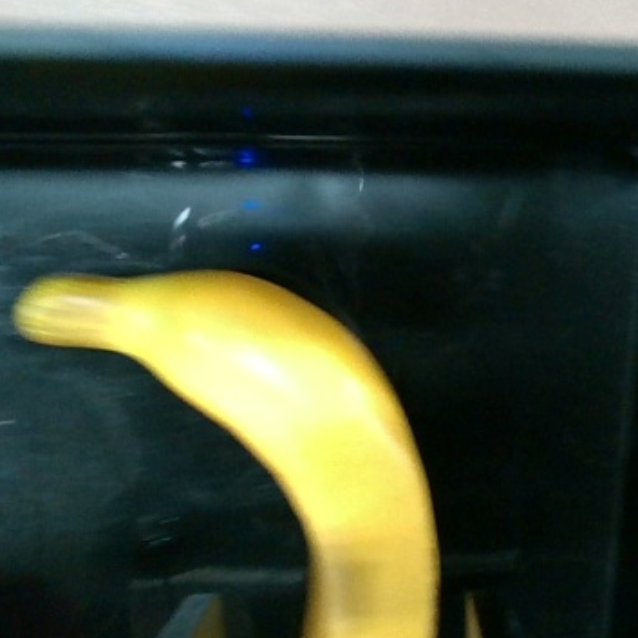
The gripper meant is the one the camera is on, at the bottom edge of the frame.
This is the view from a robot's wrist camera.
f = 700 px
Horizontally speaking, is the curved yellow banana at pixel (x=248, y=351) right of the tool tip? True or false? False
